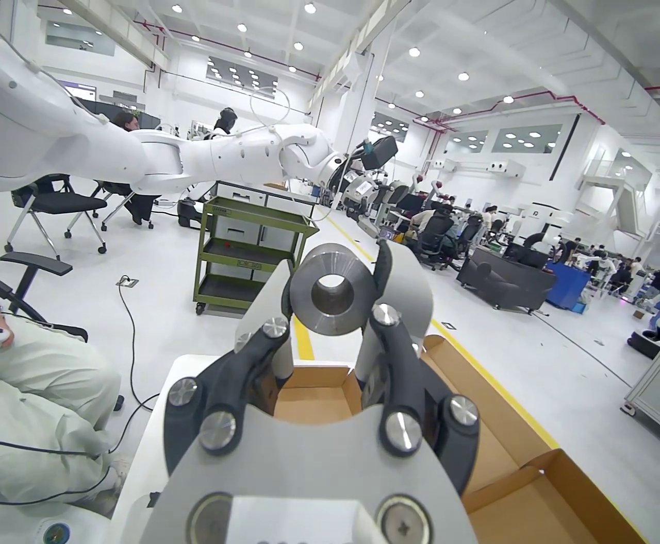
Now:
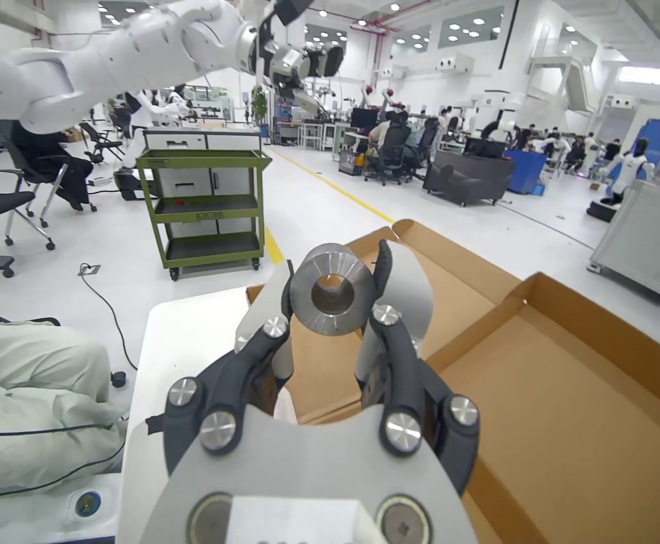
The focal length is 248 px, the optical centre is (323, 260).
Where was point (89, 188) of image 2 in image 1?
[154, 207]
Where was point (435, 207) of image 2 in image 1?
[466, 301]
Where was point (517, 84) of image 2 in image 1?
[566, 197]
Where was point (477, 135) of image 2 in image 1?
[520, 242]
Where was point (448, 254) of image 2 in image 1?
[472, 386]
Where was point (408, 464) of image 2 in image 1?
on the gripper
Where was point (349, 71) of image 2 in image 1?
[405, 156]
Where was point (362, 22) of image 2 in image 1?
[424, 119]
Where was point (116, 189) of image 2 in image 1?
[176, 214]
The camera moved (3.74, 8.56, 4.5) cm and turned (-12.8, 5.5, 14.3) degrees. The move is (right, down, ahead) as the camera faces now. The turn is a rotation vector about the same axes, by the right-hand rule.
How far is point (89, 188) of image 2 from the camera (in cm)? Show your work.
Match in image 1: (154, 207)
Lens distortion: too large to triangulate
Depth by eye ≈ 281.2 cm
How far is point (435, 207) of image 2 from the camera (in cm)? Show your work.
Match in image 1: (466, 301)
Lens distortion: small
Corrected for the turn = (466, 301) rotated by (12.8, -5.5, -14.3) degrees = (435, 213)
Disparity in y = 213 - 207 = 6 px, too small to triangulate
Depth by eye ≈ 316.5 cm
